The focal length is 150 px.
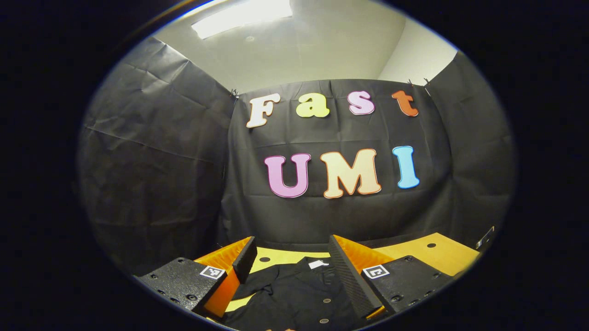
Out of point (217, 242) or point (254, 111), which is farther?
point (254, 111)

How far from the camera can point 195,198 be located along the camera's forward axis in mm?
671

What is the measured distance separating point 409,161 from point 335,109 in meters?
0.581

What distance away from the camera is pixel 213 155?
0.872 m

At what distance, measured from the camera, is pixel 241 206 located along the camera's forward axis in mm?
943

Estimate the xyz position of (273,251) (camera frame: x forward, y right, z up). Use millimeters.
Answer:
(651, -112, -507)

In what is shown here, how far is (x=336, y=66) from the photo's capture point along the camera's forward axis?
161.2 cm

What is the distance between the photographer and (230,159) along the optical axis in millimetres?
1017

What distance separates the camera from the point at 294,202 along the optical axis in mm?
831

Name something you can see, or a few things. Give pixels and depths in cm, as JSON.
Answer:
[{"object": "white cloth neck label", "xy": [318, 264], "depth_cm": 45.8}]

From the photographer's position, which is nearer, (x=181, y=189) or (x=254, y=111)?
(x=181, y=189)

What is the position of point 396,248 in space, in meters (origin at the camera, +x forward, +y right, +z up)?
(0.464, 0.490, -0.440)

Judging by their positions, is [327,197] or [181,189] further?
[327,197]

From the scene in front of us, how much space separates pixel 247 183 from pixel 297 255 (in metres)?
0.609

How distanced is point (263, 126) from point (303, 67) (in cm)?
162.1

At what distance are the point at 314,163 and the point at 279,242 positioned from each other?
0.619 metres

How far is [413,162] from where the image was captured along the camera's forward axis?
0.642 metres

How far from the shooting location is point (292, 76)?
193.9 cm
